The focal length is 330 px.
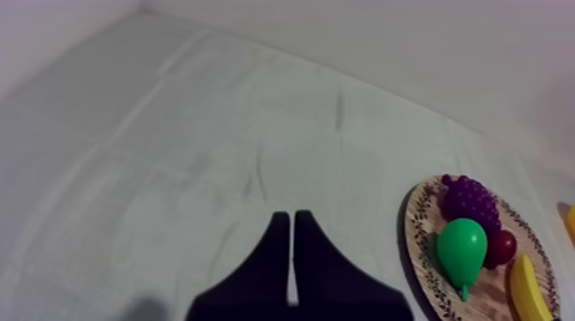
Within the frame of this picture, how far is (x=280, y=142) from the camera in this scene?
448 millimetres

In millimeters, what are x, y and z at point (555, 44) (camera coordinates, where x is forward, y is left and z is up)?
(490, -563, 249)

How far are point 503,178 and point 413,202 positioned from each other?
311mm

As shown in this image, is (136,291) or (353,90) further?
(353,90)

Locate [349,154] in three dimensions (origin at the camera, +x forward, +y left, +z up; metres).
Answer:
(0.471, -0.089, 0.013)

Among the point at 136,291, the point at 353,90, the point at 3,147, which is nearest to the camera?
the point at 136,291

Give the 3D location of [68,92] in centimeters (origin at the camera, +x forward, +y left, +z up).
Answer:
(41.4, 33.3, 10.7)

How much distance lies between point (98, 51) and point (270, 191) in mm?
413

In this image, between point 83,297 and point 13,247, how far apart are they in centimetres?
10.1

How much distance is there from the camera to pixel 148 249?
0.289 metres

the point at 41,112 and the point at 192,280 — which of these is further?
the point at 41,112

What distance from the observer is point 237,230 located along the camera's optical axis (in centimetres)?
32.9

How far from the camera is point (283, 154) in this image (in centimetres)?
43.2

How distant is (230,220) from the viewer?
0.337m

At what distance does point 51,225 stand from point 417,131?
23.03 inches

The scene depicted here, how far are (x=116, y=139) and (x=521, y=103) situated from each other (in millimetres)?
783

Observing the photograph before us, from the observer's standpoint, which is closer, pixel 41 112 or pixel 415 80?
pixel 41 112

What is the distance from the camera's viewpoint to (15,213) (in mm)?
265

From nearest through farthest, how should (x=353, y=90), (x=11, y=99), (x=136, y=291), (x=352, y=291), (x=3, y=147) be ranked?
(x=352, y=291)
(x=136, y=291)
(x=3, y=147)
(x=11, y=99)
(x=353, y=90)

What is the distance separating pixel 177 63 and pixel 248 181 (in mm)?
281

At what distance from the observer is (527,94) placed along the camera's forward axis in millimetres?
582

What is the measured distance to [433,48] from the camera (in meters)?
0.583

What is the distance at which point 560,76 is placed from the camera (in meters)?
0.529
